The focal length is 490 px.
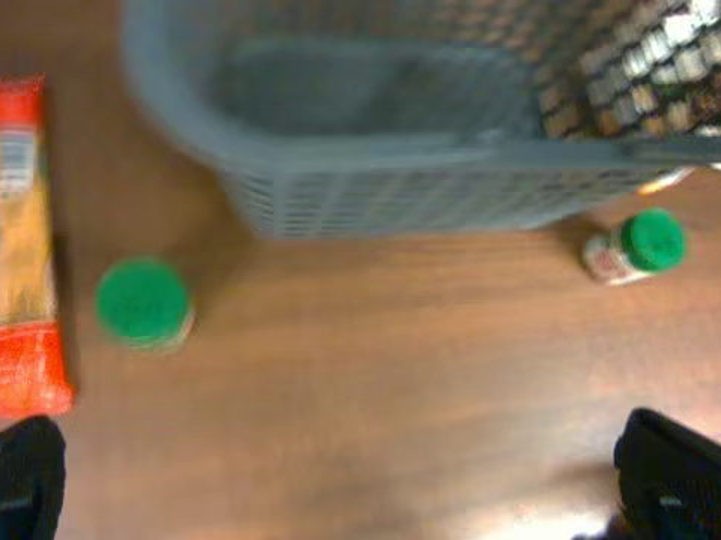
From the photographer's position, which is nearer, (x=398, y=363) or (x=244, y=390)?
(x=244, y=390)

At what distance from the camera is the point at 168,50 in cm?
22.6

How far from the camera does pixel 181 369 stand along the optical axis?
45.3 centimetres

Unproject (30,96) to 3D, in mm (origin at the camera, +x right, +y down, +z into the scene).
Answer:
(-311, -164, 462)

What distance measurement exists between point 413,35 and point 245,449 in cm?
46.7

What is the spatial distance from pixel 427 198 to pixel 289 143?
0.482 feet

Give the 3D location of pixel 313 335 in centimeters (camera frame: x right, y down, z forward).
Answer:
(-4.7, 6.5, 48.5)

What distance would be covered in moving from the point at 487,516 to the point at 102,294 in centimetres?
40.6

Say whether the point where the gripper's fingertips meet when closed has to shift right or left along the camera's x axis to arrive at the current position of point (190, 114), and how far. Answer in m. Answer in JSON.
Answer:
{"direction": "left", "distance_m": 0.077}

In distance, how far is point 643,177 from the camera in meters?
0.345

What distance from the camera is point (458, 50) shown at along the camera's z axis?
22.25 inches

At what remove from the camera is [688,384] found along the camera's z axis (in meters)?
0.559

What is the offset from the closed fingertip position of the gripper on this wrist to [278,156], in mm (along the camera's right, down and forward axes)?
(-38, -85, 127)

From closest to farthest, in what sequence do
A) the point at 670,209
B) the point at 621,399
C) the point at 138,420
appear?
the point at 138,420, the point at 621,399, the point at 670,209

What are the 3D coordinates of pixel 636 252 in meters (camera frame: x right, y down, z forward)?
(0.284, -0.018, 0.493)

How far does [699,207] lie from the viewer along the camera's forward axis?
628 millimetres

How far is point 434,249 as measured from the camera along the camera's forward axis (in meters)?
0.535

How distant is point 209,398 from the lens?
452mm

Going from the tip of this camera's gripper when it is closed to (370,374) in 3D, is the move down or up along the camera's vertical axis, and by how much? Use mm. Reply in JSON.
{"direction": "down", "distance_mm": 70}

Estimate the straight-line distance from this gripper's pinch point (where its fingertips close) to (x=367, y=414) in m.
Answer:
0.397

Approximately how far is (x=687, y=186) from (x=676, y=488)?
69.4 cm

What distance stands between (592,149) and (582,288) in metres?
0.332

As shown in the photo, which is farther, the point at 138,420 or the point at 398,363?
the point at 398,363

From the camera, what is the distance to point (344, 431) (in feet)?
1.538

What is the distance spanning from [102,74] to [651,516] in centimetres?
58.4

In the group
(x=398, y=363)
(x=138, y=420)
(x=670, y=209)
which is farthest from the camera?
(x=670, y=209)

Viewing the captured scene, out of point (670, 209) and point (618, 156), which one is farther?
point (670, 209)
